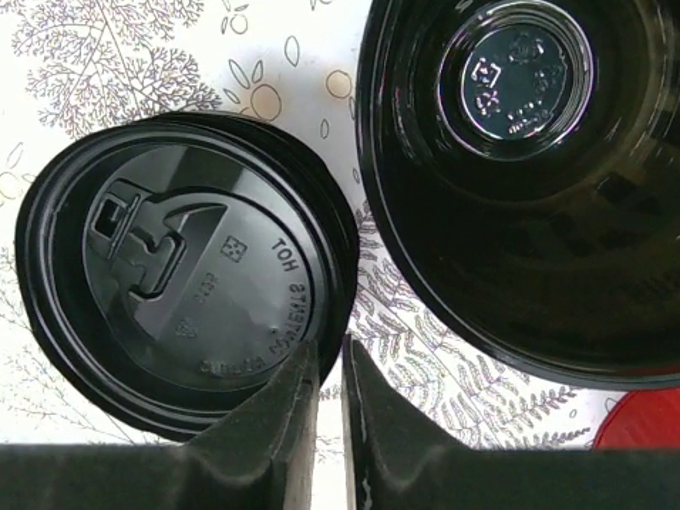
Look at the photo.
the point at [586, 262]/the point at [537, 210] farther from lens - The point at [537, 210]
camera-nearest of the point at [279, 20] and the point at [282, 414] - The point at [282, 414]
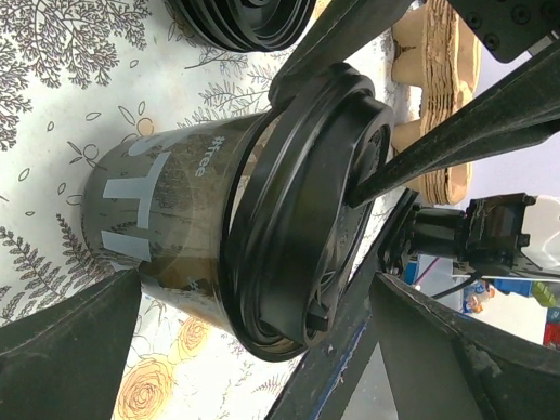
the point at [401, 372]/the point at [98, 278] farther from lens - The point at [98, 278]
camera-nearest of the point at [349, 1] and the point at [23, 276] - The point at [349, 1]
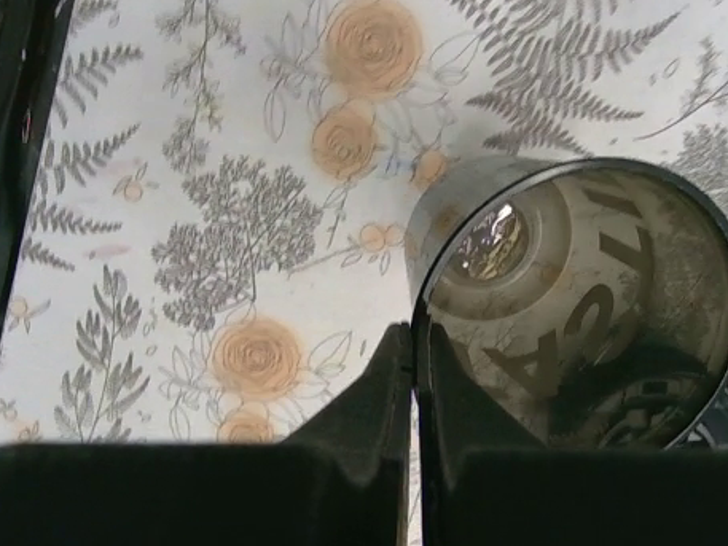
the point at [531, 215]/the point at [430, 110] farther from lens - The point at [430, 110]
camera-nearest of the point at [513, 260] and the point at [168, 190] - The point at [513, 260]
